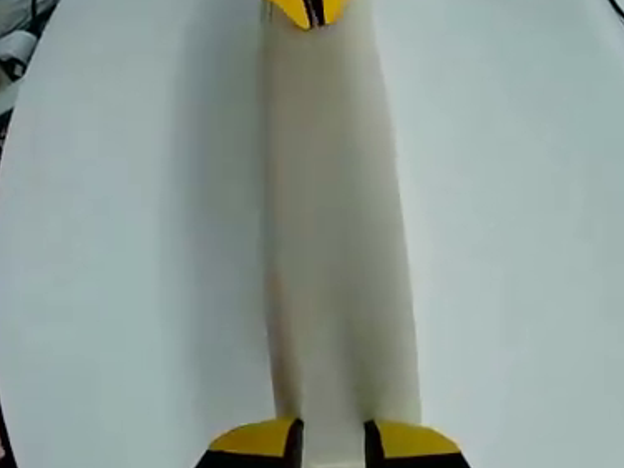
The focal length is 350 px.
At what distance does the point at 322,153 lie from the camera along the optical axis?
0.455 ft

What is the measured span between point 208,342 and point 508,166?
0.178 meters

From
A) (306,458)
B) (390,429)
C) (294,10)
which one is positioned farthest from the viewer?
(294,10)

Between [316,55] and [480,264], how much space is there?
128mm

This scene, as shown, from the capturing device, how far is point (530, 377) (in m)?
0.144

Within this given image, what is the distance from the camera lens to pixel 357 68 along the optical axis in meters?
0.152

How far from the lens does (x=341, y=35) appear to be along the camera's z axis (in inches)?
6.10

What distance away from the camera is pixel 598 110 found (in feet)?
0.583

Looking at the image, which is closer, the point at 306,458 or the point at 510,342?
the point at 306,458

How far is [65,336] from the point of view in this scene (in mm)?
152

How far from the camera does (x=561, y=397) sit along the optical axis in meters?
0.140

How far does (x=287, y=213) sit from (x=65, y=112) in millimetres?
178

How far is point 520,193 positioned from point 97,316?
0.233 meters

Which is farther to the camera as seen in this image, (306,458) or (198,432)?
(198,432)

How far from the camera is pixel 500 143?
17.0 centimetres

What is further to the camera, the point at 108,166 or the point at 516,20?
the point at 516,20

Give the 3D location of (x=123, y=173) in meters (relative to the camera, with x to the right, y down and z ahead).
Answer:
(-0.102, -0.034, 0.169)

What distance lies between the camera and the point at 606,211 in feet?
0.531

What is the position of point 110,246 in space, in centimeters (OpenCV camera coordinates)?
(-10.5, 0.4, 16.1)

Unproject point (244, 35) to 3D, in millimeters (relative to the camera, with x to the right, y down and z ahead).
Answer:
(-42, -121, 186)

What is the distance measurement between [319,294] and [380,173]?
55 millimetres

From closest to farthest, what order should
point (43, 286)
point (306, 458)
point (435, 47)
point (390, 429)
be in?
point (390, 429) → point (306, 458) → point (43, 286) → point (435, 47)

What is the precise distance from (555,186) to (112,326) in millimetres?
252
